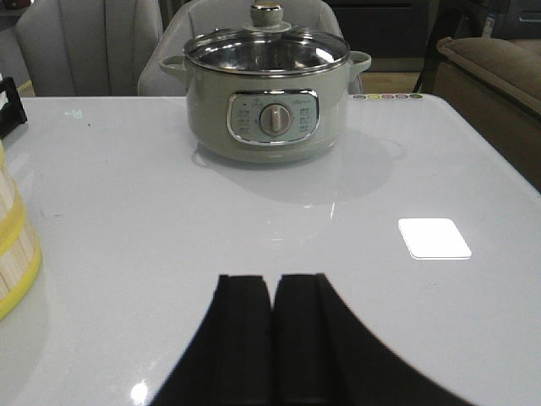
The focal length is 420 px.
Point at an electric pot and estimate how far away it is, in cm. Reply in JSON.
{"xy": [267, 82], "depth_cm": 51.2}
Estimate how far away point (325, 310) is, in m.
0.10
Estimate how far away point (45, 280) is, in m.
0.41
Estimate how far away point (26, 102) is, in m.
0.80
